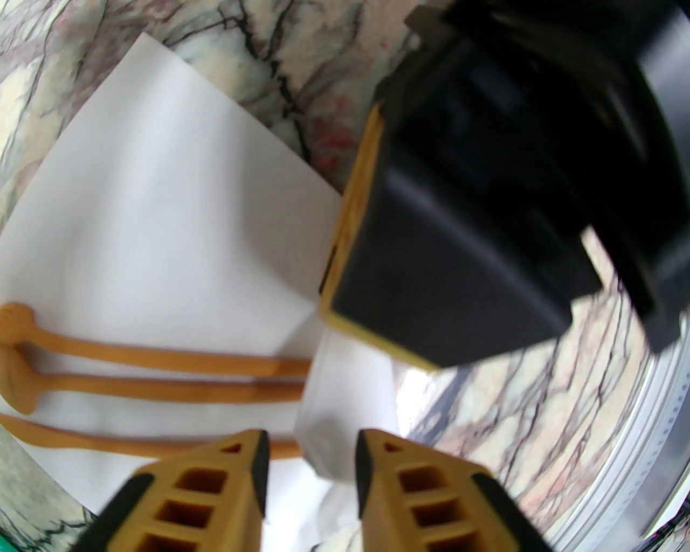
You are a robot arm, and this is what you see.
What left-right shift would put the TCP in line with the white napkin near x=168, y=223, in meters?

My estimate is 0.043 meters left.

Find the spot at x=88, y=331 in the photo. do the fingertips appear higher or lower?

The fingertips are lower in the photo.

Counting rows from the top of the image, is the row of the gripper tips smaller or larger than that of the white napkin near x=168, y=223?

The row number is larger for the gripper tips.

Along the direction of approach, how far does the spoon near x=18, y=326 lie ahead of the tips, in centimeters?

2.5 centimeters from the fingertips.

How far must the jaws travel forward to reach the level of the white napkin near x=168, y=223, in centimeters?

About 5.2 centimeters along the axis.

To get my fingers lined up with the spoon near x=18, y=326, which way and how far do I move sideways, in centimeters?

Approximately 11.3 centimeters left.

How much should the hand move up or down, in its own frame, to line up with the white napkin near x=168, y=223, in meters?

It's 0.042 meters up in the gripper's frame.

